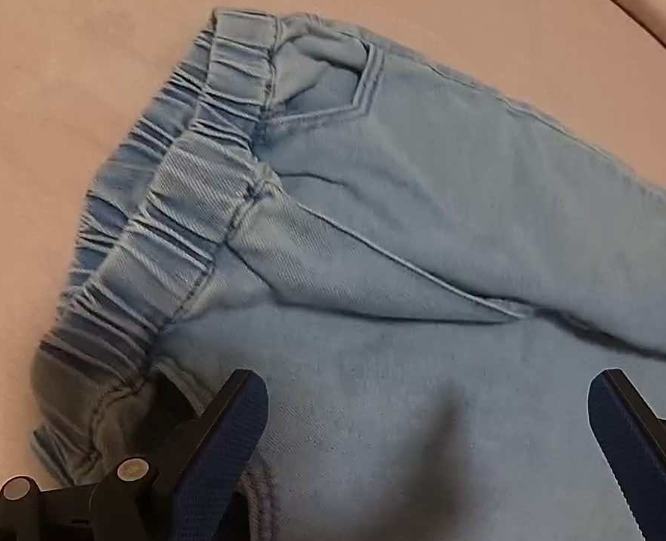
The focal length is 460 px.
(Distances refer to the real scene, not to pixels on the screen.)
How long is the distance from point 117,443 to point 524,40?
1.110 ft

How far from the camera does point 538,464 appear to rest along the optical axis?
165mm

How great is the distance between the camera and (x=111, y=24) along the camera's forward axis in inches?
7.04

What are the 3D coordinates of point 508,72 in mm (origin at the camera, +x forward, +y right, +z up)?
(260, 108, 127)

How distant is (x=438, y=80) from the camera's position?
221 millimetres

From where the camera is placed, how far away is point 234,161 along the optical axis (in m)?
0.150

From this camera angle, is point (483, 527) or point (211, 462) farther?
point (483, 527)

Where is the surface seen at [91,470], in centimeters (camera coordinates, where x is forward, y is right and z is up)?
(11.5, -7.5, -5.9)

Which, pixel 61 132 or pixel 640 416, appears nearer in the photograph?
pixel 640 416

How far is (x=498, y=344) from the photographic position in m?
0.180

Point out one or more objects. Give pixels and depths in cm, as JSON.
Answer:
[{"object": "pink bedcover", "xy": [58, 109], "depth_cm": 15.8}, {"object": "elastic waistband", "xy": [171, 214], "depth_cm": 13.7}, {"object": "pants", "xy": [434, 275], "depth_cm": 17.0}]

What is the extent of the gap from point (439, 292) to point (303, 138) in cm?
8.1

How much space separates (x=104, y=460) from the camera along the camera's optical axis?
11.5 centimetres

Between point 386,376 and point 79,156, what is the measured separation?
142 mm

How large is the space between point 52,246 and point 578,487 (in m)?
0.231

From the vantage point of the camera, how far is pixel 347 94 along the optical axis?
0.651ft

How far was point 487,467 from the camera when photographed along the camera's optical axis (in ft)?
0.521
